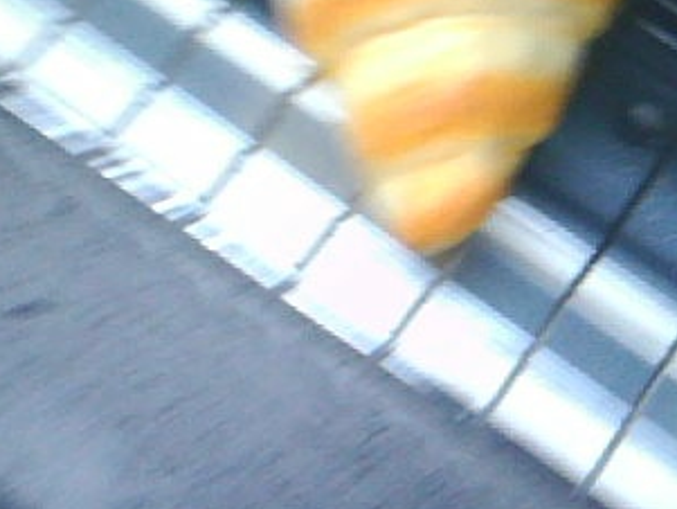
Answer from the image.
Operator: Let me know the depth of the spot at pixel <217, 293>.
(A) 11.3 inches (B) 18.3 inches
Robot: (A)
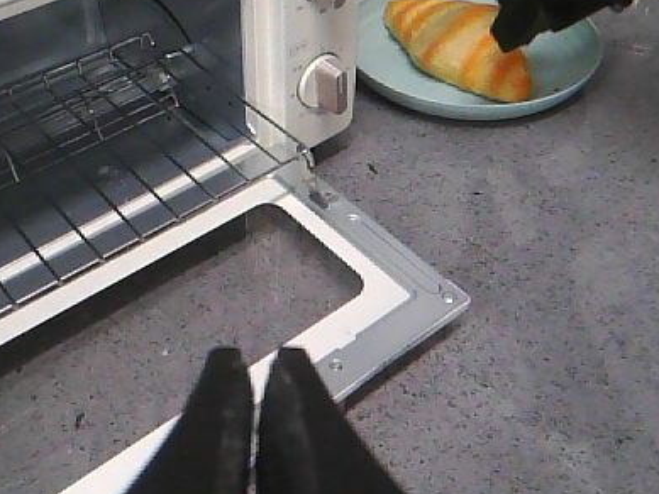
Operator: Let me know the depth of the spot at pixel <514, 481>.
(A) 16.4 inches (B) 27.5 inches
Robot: (A)
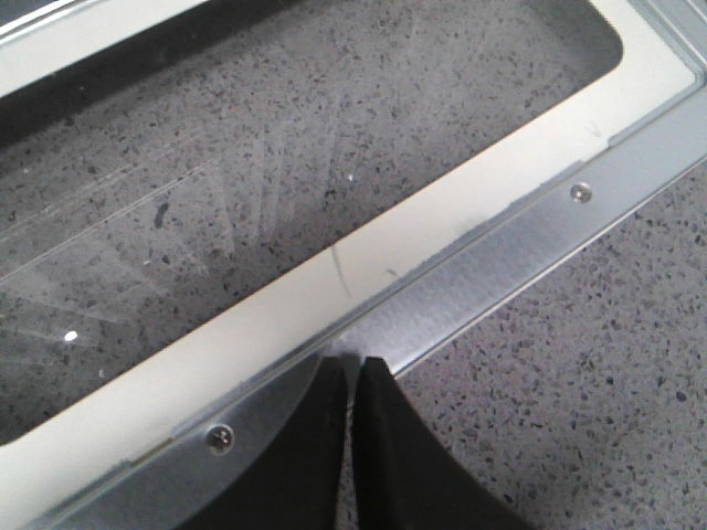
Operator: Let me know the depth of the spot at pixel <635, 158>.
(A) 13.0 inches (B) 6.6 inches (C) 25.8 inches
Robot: (B)
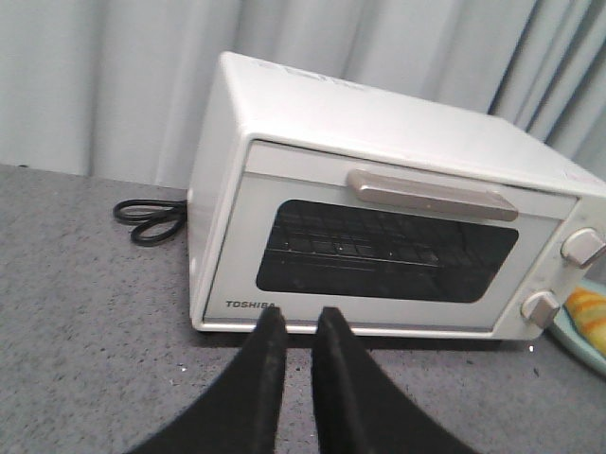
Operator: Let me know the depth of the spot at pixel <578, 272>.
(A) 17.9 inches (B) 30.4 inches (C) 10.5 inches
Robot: (A)
